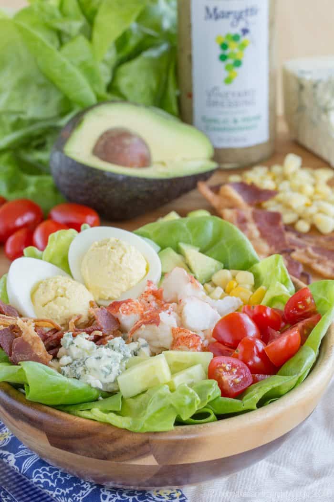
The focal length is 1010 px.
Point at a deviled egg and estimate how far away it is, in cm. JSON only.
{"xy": [113, 263], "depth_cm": 48.2}
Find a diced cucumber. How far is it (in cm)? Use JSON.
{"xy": [144, 376], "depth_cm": 42.1}
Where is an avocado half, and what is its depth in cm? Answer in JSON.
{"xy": [128, 158], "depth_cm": 64.7}
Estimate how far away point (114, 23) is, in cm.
69.5
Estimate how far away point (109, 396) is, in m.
0.43
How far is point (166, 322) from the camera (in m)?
0.45
